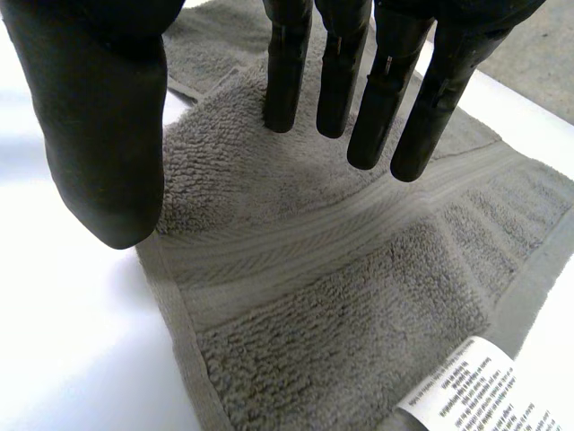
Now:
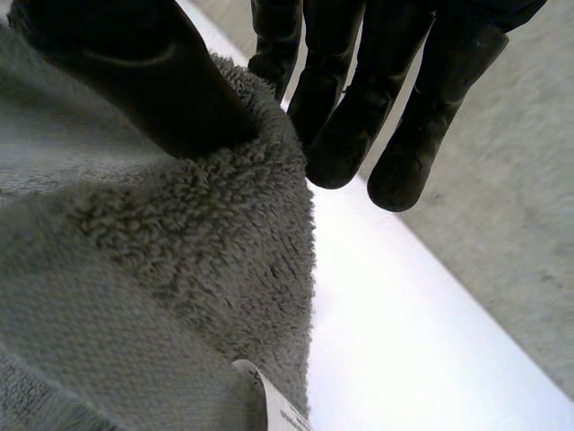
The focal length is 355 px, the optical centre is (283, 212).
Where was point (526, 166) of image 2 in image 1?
out of view
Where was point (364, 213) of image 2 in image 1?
out of view
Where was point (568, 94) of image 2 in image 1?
out of view
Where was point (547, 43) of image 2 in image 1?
out of view
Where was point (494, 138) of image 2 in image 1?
out of view
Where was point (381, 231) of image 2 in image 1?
out of view
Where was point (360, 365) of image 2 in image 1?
out of view
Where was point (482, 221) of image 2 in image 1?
out of view
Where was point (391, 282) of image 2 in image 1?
out of view
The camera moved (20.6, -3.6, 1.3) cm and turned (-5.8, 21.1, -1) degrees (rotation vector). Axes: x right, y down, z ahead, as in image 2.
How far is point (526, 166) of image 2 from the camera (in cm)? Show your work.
Same point in image 1: out of view, so can't triangulate
Depth: about 52.9 cm
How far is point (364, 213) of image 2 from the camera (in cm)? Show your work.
Same point in image 1: out of view, so can't triangulate
Depth: about 61.0 cm
